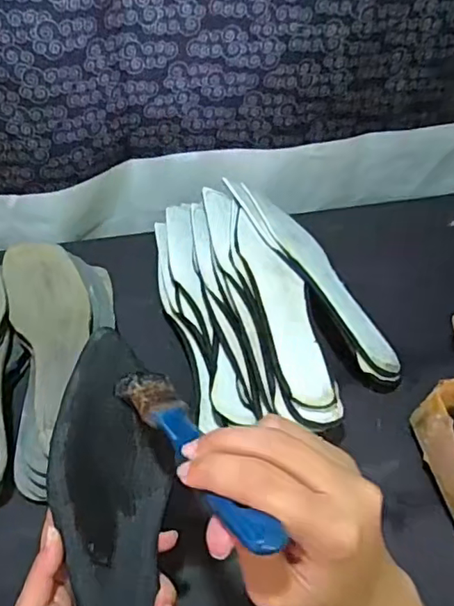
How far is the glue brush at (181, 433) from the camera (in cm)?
27.2
